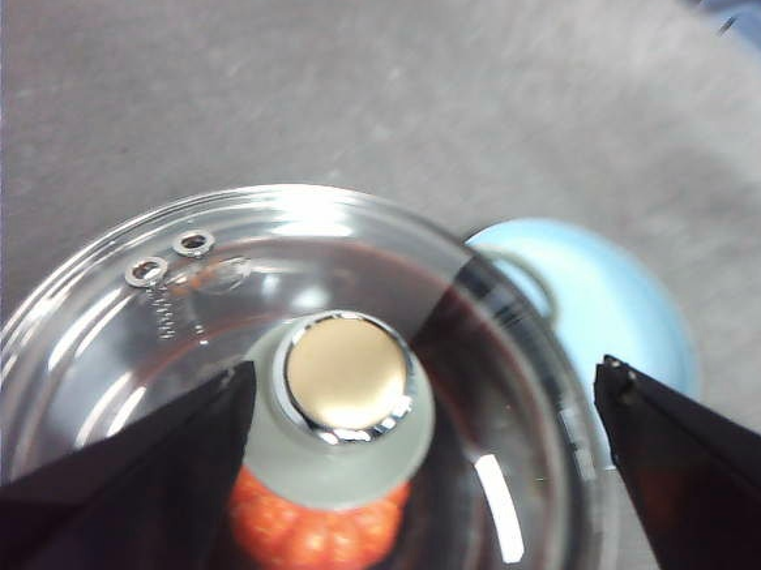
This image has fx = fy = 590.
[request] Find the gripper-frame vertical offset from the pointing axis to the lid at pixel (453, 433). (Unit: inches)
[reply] down by 4.6 in
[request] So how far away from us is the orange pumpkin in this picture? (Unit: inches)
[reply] 7.7 in
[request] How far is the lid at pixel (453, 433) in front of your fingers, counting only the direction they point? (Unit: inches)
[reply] 5.3 in
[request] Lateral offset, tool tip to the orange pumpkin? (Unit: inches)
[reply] left by 1.8 in
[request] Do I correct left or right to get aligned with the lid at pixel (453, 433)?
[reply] right
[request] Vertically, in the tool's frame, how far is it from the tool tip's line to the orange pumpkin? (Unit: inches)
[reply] down by 3.3 in
